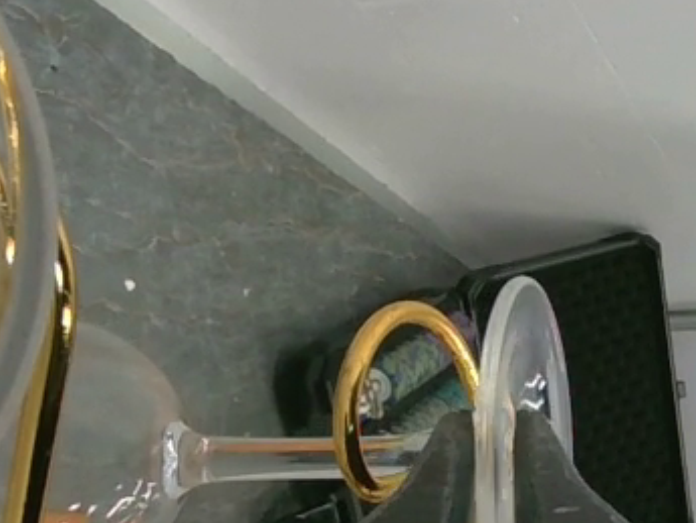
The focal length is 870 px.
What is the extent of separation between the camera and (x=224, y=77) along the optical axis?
62.2 centimetres

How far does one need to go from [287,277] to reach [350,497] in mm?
164

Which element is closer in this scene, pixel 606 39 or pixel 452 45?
pixel 606 39

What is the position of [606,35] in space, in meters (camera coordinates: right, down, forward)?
(0.164, -0.144, 0.543)

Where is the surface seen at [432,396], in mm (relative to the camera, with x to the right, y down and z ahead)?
(69, 108, 696)

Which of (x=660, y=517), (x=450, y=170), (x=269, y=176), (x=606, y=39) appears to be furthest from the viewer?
(x=660, y=517)

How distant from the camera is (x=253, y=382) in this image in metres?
0.615

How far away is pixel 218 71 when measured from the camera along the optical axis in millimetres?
618

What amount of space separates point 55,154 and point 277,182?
182 mm

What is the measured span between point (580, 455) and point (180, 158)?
476 millimetres

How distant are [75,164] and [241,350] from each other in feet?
0.537

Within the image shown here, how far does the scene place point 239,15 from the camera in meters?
0.593

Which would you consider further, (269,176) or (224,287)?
(269,176)

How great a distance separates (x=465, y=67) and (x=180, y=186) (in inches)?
8.09

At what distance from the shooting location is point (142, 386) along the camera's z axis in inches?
20.84

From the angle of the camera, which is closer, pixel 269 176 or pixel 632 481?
pixel 269 176

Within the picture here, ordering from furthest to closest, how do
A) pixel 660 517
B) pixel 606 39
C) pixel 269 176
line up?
pixel 660 517
pixel 269 176
pixel 606 39

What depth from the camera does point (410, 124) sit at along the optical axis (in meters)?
0.695

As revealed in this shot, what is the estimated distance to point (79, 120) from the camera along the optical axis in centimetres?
52.2

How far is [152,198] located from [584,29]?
0.286 metres

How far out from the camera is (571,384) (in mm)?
807

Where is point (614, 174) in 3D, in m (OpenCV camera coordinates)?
(0.226, -0.074, 0.720)

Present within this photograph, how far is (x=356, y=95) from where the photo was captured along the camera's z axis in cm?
66.7
